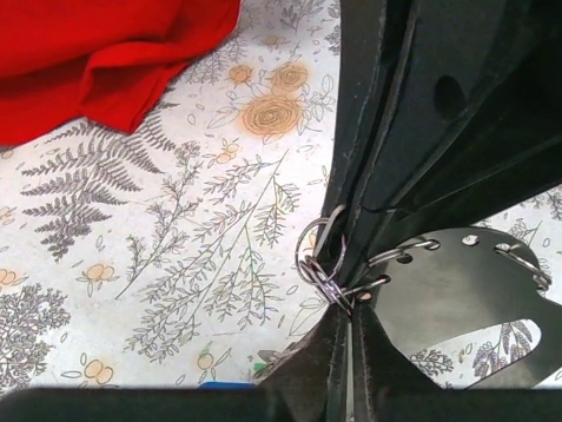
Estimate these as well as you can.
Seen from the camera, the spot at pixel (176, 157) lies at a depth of 14.1 inches.
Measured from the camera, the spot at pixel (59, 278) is 12.3 inches away.
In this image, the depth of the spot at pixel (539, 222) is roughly 10.5 inches.
